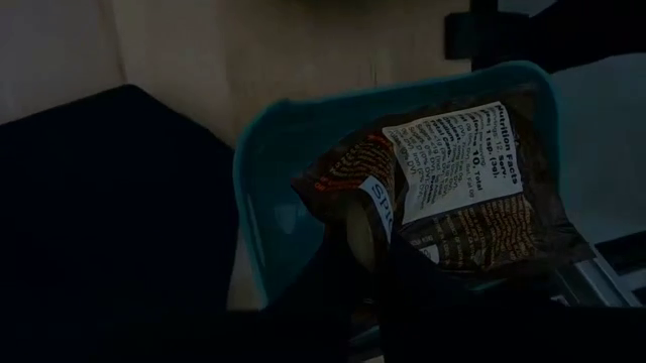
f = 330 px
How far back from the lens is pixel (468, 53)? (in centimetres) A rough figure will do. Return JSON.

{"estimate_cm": 20}

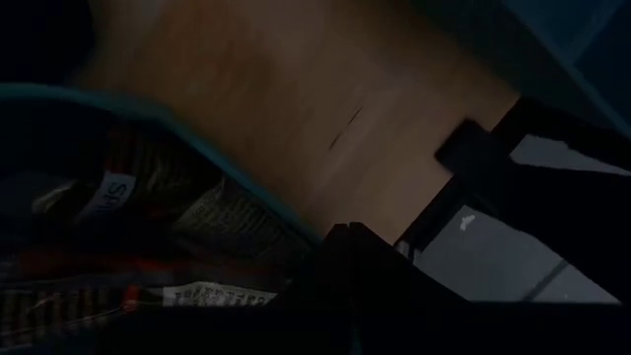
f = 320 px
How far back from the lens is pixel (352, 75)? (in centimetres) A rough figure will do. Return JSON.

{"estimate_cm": 14}

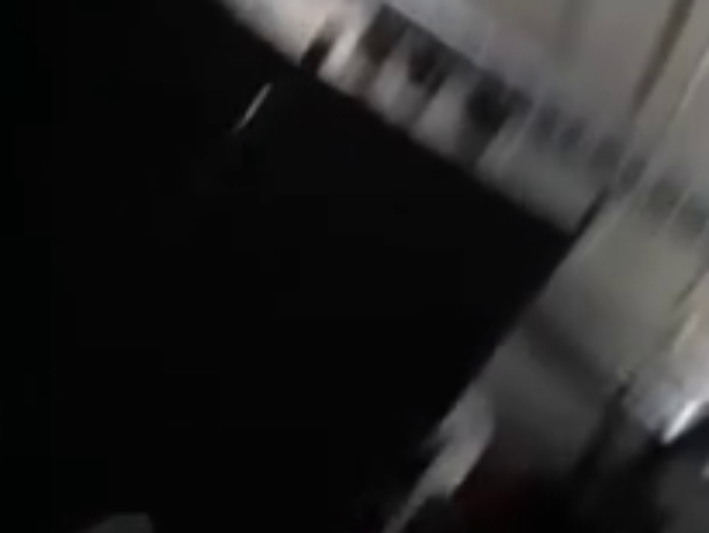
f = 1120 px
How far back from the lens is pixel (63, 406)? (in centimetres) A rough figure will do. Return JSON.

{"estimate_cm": 171}

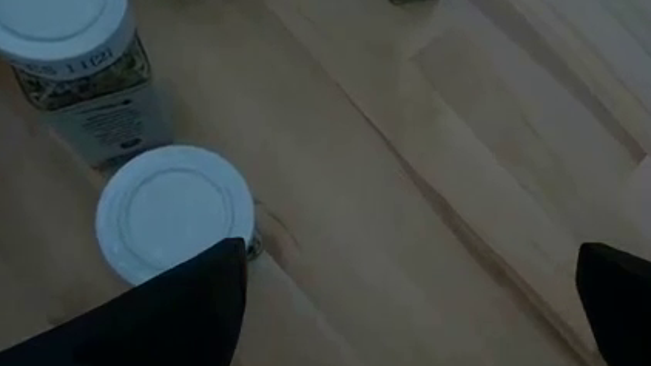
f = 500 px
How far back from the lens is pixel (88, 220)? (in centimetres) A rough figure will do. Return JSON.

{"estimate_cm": 25}

